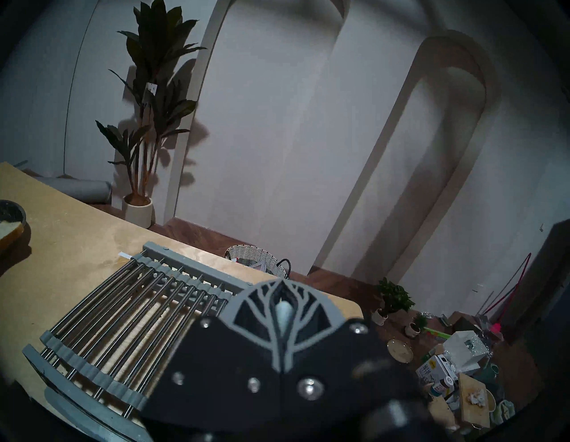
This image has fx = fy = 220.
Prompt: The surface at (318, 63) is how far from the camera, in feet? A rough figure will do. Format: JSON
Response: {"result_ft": 5}

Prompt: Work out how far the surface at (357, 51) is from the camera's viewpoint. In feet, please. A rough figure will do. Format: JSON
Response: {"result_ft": 4}

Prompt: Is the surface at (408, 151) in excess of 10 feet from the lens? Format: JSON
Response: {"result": false}

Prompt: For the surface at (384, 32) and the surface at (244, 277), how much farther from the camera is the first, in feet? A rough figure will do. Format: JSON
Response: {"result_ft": 2}

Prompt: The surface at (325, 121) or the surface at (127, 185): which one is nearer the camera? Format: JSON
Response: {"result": "surface at (325, 121)"}

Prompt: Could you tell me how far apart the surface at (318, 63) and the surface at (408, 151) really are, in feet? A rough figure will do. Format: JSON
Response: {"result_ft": 3}

